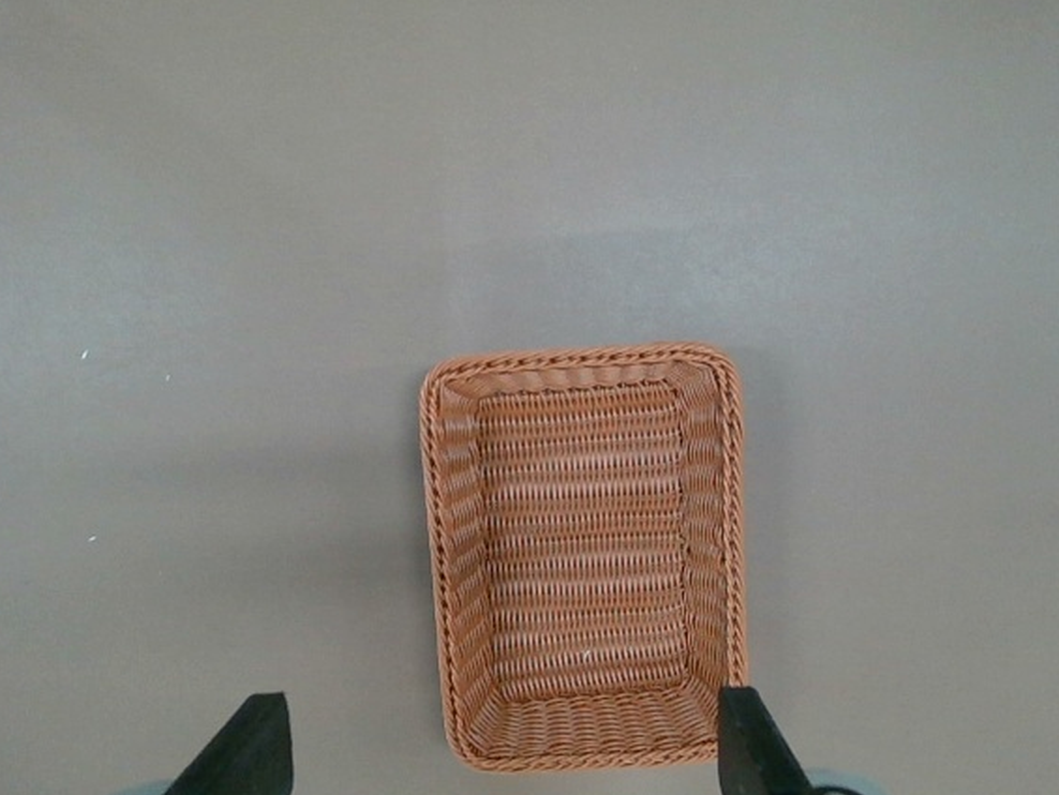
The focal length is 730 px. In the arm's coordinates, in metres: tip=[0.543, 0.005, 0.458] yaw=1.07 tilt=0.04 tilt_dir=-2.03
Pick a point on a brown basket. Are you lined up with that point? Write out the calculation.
Brown basket: pixel (583, 467)
Spot straight below the gripper: (559, 446)
Offset right in the picture ≈ 0.020 m
Offset up in the picture ≈ -0.018 m
Picture right, in the arm's axes = (cos(yaw), sin(yaw)) = (cos(1.07), sin(1.07)) = (0.480, 0.877)
Picture up, in the arm's axes = (-sin(yaw), cos(yaw)) = (-0.877, 0.480)
Move = offset right × picture right + offset up × picture up = 0.020 × (0.480, 0.877) + (-0.018) × (-0.877, 0.480) = (0.025, 0.009) m
New position = tip + move = (0.543, 0.005) + (0.025, 0.009) = (0.568, 0.014) m
Distance to move = √(0.025² + 0.009²) = 0.027 m
Lined up (within 0.02 m)? 0.027 ≥ 0.02, so no
